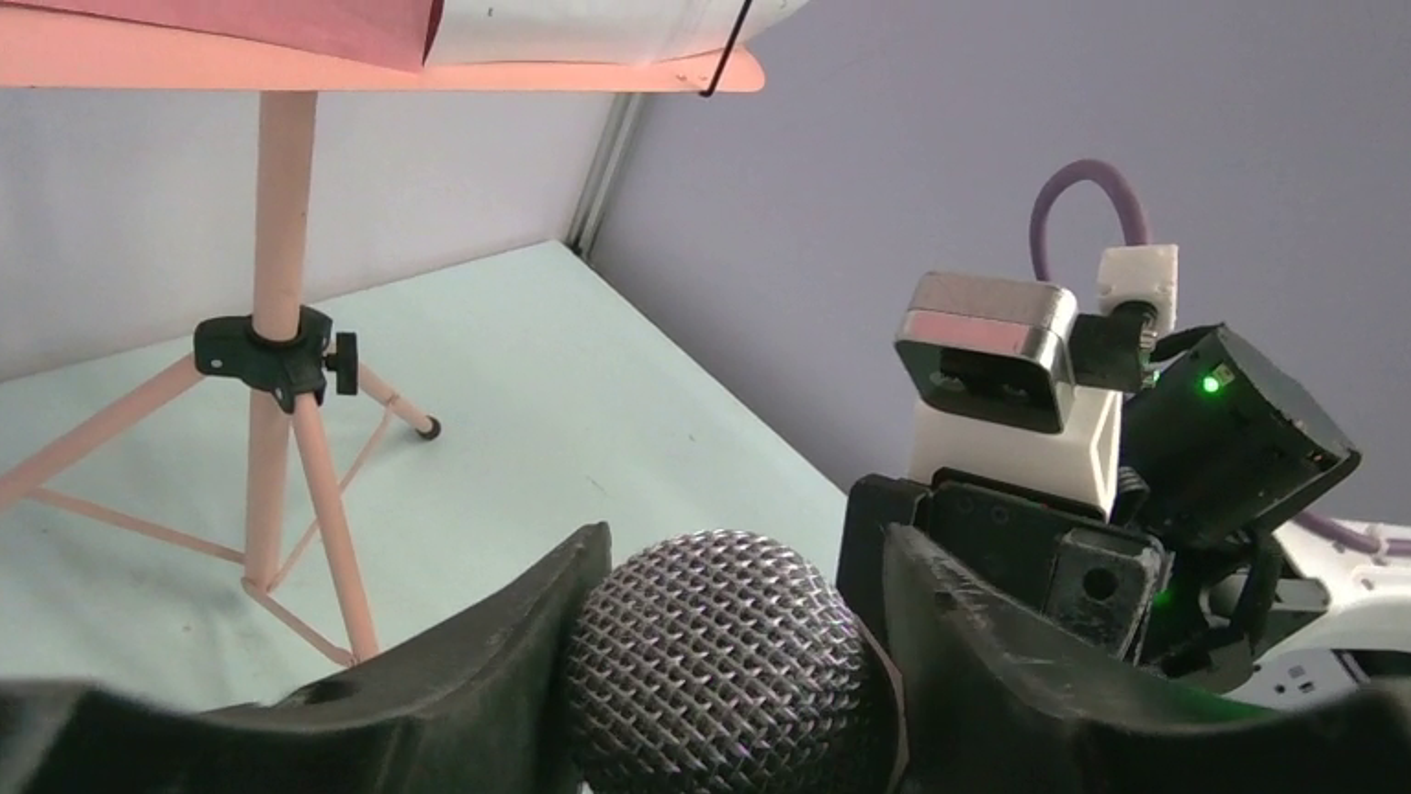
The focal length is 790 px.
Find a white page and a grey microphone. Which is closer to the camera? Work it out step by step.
White page: at (517, 41), depth ~ 27.7 cm
Grey microphone: at (733, 703), depth ~ 10.4 cm
Comparison: 10.4 < 27.7
Answer: grey microphone
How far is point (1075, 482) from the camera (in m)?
0.21
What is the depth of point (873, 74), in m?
0.78
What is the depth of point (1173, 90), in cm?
66.4
